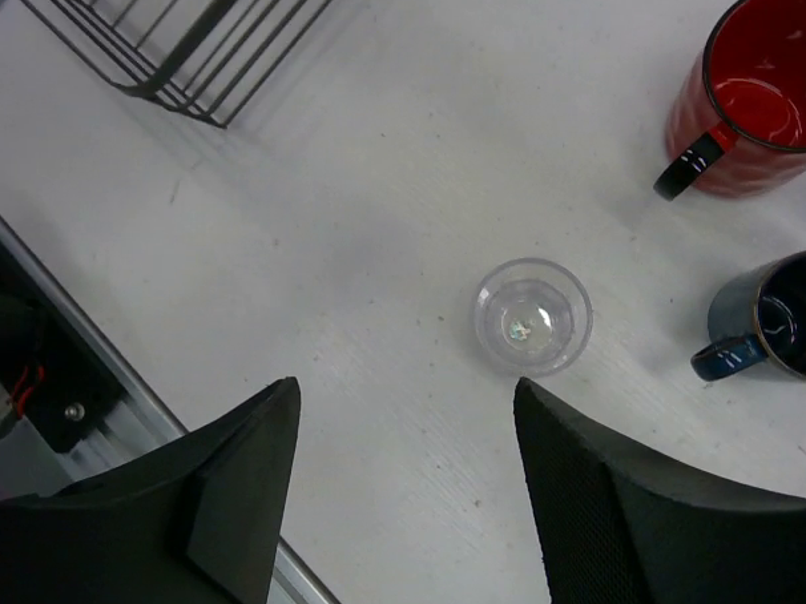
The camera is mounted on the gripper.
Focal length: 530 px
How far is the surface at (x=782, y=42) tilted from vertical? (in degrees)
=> 1 degree.
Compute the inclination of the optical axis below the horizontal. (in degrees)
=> 76 degrees.
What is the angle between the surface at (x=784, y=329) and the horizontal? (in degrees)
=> 11 degrees.
